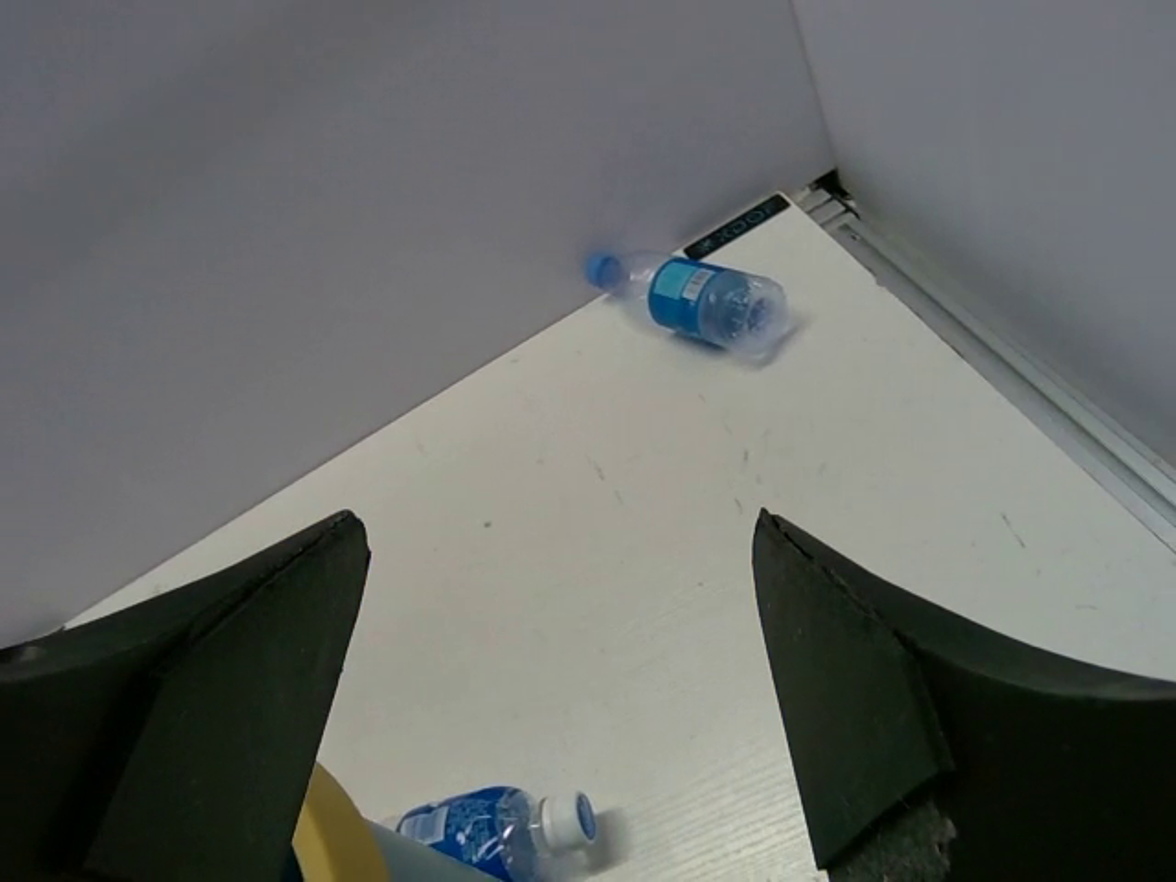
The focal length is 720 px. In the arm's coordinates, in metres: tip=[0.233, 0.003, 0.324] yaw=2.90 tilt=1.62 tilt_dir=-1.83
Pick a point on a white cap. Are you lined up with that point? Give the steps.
White cap: at (565, 816)
Going straight down, the gripper lands at: (875, 860)
Offset right in the image ≈ -0.156 m
Offset up in the image ≈ 0.030 m
Image right, in the arm's axes = (cos(yaw), sin(yaw)) = (cos(2.90), sin(2.90)) = (-0.971, 0.239)
Image up, in the arm's axes = (-sin(yaw), cos(yaw)) = (-0.239, -0.971)
Move = offset right × image right + offset up × image up = -0.156 × (-0.971, 0.239) + 0.030 × (-0.239, -0.971) = (0.144, -0.066) m
Goal = tip + move = (0.233, 0.003) + (0.144, -0.066) = (0.377, -0.063) m
Length of the move = √(0.144² + (-0.066)²) = 0.158 m
Lined up (within 0.02 m)? 0.158 ≥ 0.02, so no
